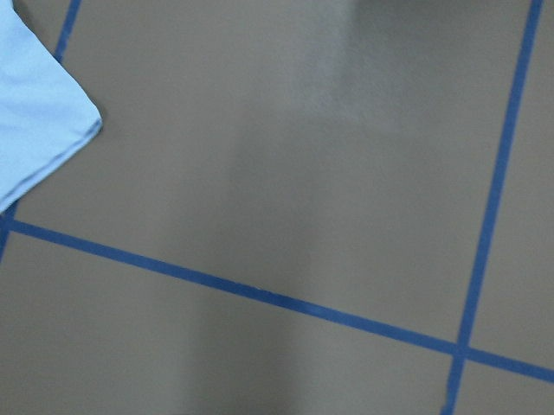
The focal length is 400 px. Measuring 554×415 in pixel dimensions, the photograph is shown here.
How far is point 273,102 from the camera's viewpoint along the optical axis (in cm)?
35.0

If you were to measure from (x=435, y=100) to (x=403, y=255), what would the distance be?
0.443 feet

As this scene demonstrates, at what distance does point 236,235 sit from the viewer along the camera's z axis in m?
0.34

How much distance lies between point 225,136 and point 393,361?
0.24 m

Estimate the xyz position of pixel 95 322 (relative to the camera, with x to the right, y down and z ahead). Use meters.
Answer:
(-0.157, 0.100, 0.345)

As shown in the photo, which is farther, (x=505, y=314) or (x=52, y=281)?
(x=52, y=281)

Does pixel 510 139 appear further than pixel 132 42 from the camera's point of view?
No

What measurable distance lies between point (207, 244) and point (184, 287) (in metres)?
0.04

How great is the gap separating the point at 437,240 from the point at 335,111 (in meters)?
0.14

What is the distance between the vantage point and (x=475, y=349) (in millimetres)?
324

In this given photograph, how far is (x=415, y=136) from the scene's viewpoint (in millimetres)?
340

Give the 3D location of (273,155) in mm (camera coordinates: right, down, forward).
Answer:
(-4, -44, 346)

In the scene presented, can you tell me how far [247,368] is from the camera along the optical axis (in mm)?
335

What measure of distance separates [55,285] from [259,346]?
0.18 m

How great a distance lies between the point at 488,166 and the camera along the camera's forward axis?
0.33 metres

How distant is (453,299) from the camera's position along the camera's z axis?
32.8 cm

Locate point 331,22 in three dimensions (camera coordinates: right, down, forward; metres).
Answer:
(0.047, -0.163, 0.353)

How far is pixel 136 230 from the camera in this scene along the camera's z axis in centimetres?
34.8

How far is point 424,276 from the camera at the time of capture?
0.33 meters

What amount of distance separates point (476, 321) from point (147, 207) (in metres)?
0.29
